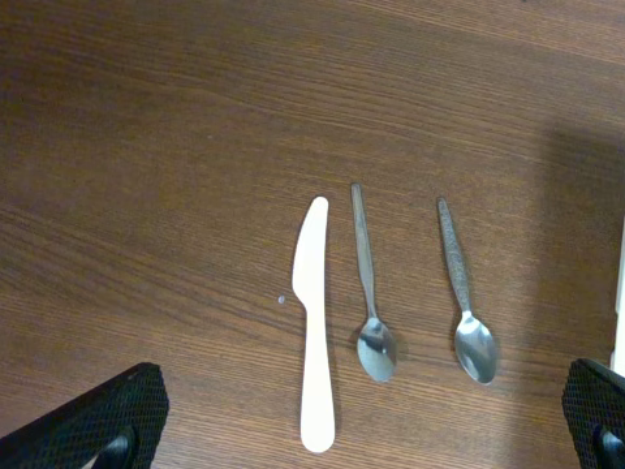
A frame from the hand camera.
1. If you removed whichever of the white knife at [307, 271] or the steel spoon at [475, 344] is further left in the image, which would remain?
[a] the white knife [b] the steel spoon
b
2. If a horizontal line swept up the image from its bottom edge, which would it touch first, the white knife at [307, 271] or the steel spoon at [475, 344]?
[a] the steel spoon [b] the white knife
a
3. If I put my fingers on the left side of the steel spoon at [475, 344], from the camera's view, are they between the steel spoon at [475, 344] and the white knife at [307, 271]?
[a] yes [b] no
a
